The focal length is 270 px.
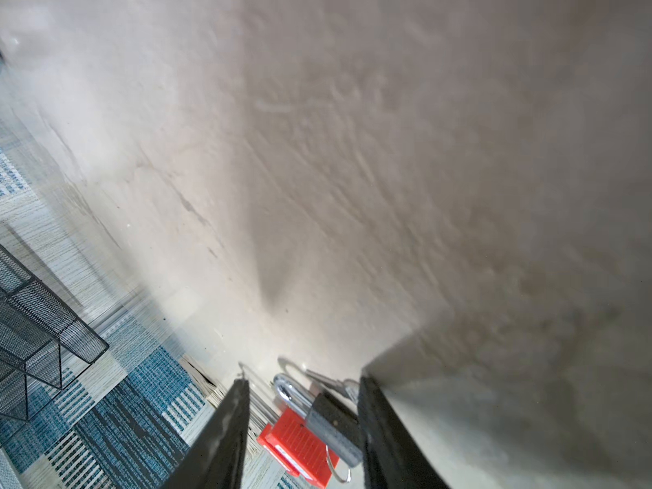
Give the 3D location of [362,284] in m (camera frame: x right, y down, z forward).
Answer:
(0.009, 0.009, 0.068)

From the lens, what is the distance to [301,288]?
87 millimetres

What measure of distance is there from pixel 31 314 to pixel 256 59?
813 mm

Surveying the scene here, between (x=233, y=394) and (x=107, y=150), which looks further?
(x=107, y=150)

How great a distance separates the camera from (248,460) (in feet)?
2.205

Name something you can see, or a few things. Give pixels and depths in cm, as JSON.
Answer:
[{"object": "black padlock", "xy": [330, 417], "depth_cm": 12.2}]

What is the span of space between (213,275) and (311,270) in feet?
0.235

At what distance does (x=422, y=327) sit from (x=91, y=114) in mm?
140

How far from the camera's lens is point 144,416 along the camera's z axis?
667 mm

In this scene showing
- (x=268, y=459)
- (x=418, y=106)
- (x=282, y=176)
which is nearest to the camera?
(x=418, y=106)

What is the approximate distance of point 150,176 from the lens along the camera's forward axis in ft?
0.345

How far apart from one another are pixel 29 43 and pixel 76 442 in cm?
86.6

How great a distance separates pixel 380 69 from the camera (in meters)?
0.039

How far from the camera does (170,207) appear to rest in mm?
112

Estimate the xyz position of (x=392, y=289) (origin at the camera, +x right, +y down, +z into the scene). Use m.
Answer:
(0.015, 0.009, 0.063)

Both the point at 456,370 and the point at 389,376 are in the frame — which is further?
the point at 389,376

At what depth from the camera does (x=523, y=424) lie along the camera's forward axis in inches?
2.53

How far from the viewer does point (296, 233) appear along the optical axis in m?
0.072
